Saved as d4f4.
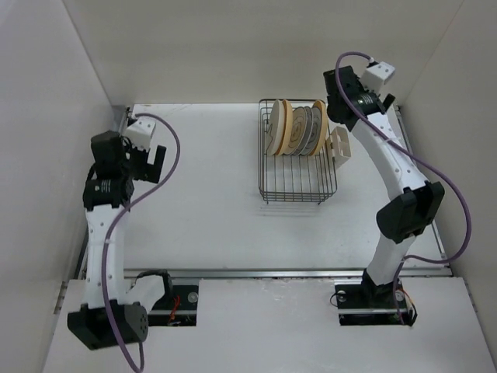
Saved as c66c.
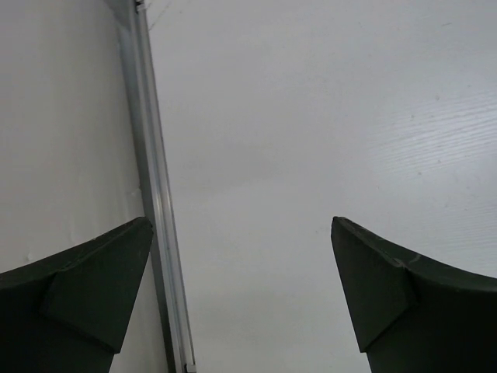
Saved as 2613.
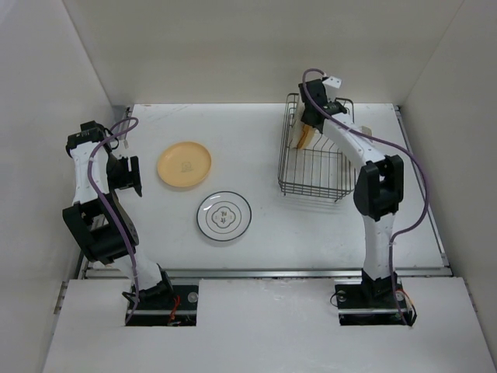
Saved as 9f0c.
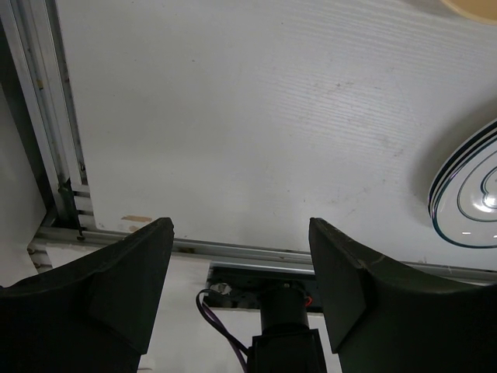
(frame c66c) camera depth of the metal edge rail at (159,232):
488mm
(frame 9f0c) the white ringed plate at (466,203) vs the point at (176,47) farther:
The white ringed plate at (466,203)
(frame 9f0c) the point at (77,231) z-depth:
374mm
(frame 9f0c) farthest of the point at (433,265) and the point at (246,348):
The point at (433,265)
